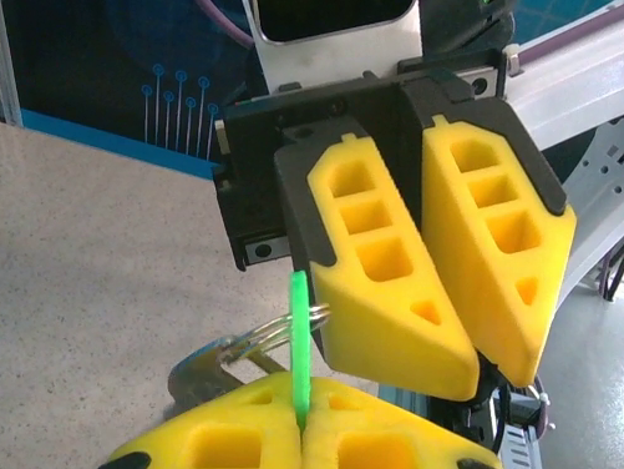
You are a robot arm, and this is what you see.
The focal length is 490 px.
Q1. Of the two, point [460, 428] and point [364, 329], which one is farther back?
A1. point [460, 428]

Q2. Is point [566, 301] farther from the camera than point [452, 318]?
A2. yes

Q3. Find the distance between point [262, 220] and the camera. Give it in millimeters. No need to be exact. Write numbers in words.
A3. one hundred fifty-nine millimetres

